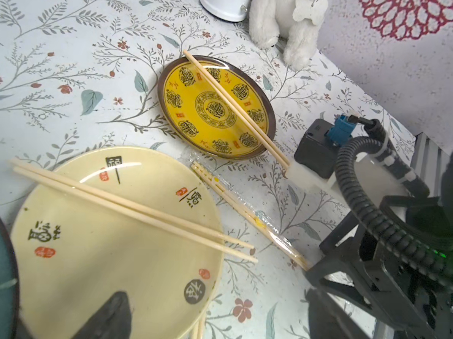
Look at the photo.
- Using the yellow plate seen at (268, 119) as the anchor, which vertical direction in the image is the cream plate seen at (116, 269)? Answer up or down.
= down
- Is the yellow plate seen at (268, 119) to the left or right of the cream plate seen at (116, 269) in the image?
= right
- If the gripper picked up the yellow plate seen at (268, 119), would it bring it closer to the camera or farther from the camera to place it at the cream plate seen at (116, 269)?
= closer
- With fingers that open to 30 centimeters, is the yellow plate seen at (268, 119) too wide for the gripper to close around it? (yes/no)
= No
